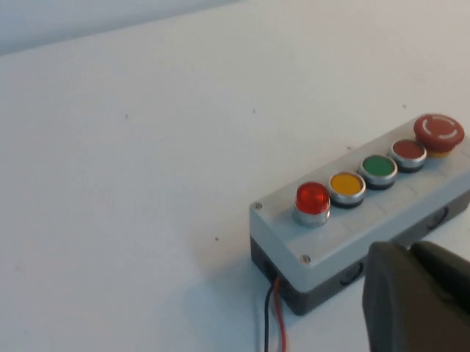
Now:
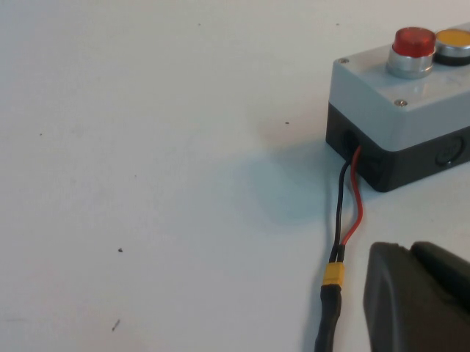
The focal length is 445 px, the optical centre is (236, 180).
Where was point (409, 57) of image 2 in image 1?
[309, 214]
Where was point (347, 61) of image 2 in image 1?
[260, 206]
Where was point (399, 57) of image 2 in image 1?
[302, 213]
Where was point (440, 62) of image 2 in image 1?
[336, 206]
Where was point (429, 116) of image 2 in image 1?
[329, 263]
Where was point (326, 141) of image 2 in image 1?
[252, 260]
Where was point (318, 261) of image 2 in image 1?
out of view
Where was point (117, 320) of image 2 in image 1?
out of view
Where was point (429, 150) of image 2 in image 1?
[334, 280]
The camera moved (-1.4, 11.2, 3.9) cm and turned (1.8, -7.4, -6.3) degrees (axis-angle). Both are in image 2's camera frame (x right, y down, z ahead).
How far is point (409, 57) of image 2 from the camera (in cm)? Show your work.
In image 1: (309, 214)
Lens distortion: small
Corrected for the turn = (309, 214) rotated by (-1.8, 7.4, 6.3) degrees = (365, 241)
Disparity in y = 241 - 57 = 184 px
Pixels from centre = 241 - 180 = 61 px
Depth = (focal length * move down - pixels from centre * move ahead) / disparity = (445 * 11.2 - 61 * 3.9) / 184 = (4984 - 237.9) / 184 = 4746.1 / 184 = 25.8 cm
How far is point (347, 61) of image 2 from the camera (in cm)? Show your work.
In image 1: (260, 206)
Lens distortion: small
Corrected for the turn = (260, 206) rotated by (-1.8, 7.4, 6.3) degrees = (315, 226)
Disparity in y = 226 - 61 = 165 px
Pixels from centre = 226 - 180 = 46 px
Depth = (focal length * move down - pixels from centre * move ahead) / disparity = (445 * 11.2 - 46 * 3.9) / 165 = (4984 - 179.4) / 165 = 4804.6 / 165 = 29.1 cm
